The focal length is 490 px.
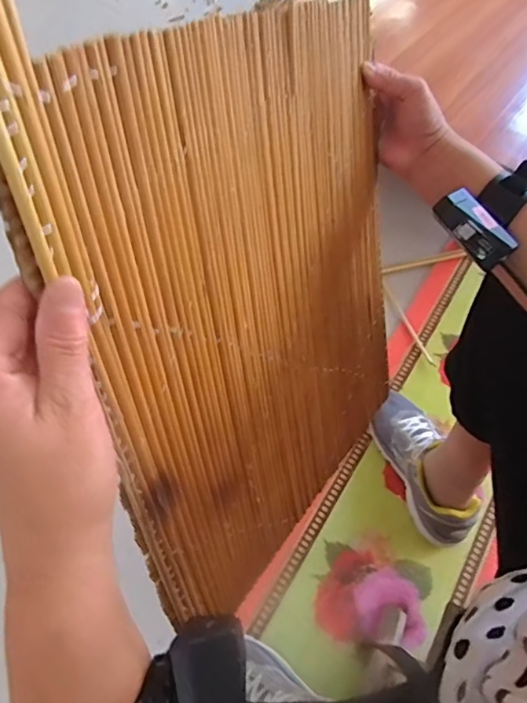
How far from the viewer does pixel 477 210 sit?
417 mm

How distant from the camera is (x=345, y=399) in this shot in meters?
0.55

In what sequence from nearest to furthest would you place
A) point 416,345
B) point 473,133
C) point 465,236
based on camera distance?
point 465,236 → point 416,345 → point 473,133

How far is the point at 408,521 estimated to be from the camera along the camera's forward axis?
80.2cm

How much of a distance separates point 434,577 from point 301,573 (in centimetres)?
19.5

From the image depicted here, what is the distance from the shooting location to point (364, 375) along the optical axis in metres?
0.58

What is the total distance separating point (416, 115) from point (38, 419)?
0.42 meters

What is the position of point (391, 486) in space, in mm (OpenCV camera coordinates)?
(205, 218, 826)

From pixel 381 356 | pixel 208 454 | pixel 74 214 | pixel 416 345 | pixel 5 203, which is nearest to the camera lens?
pixel 5 203

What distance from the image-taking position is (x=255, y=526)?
17.90 inches

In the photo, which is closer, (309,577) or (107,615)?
(107,615)

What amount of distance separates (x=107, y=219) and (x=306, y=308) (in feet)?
0.79

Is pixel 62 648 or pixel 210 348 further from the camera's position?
pixel 210 348

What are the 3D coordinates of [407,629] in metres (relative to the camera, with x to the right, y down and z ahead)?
(0.197, 0.386, 0.721)

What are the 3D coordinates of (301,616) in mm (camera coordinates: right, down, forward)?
(52, 375, 722)

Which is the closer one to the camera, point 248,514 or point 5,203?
point 5,203

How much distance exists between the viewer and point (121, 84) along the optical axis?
8.21 inches

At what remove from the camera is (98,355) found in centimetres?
24.4

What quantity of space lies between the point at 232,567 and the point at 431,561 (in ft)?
1.48

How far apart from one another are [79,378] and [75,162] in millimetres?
92

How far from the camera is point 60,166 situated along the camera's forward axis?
194 mm

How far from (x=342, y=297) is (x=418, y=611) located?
505 millimetres

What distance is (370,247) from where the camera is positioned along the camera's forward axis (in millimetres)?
523
